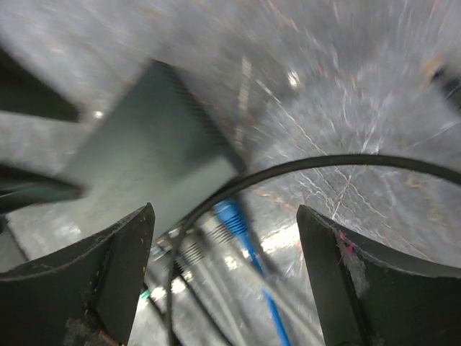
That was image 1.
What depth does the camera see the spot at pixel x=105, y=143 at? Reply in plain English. The spot at pixel x=105, y=143 is at a depth of 22.0 cm.
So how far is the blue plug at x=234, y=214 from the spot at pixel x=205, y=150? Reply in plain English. The distance separating the blue plug at x=234, y=214 and the spot at pixel x=205, y=150 is roughly 5.0 cm.
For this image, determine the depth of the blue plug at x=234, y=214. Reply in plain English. Along the camera's viewing axis, the blue plug at x=234, y=214 is 19.9 cm out.
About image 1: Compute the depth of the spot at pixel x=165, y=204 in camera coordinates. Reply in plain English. Looking through the camera, the spot at pixel x=165, y=204 is about 20.7 cm away.
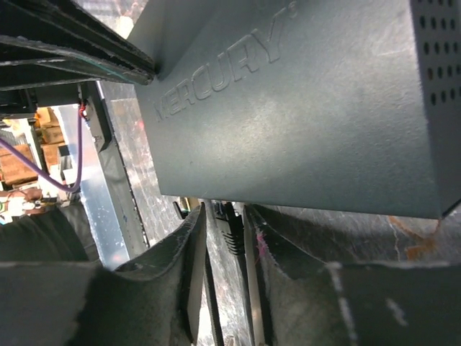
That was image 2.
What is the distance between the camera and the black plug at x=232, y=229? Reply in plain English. From the viewpoint of this photo, the black plug at x=232, y=229 is 14.5 cm away.
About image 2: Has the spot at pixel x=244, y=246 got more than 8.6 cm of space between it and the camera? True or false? True
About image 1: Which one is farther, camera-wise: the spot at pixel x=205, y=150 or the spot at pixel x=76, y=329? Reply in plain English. Between the spot at pixel x=205, y=150 and the spot at pixel x=76, y=329, the one lying at greater depth is the spot at pixel x=205, y=150.
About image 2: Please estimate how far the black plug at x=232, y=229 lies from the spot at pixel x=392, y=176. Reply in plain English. A string stretched from the black plug at x=232, y=229 to the spot at pixel x=392, y=176 would measure 9.4 cm.
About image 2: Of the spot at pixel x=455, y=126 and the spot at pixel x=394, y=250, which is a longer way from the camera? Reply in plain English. Of the spot at pixel x=455, y=126 and the spot at pixel x=394, y=250, the one with the larger depth is the spot at pixel x=394, y=250.
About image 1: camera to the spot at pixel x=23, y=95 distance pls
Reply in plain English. The distance between the lens and the spot at pixel x=23, y=95 is 15.8 cm.
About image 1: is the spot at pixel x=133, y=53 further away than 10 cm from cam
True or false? True
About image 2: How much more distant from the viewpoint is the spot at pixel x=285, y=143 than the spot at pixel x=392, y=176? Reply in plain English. Along the viewing axis, the spot at pixel x=285, y=143 lies beyond the spot at pixel x=392, y=176 by 2.4 cm.
